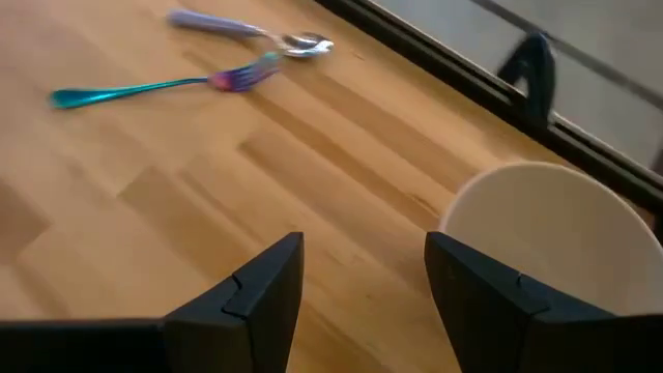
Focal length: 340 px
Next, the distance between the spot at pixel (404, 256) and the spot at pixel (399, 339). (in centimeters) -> Roughly 6.0 cm.
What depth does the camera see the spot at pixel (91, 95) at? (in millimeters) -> Roughly 290 mm.
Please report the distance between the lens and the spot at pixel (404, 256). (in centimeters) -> Estimated at 26.2 cm.
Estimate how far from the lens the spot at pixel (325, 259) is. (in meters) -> Its depth is about 0.258 m.
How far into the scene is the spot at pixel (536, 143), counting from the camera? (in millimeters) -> Its depth is about 307 mm.
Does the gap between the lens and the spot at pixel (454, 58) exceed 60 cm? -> nope
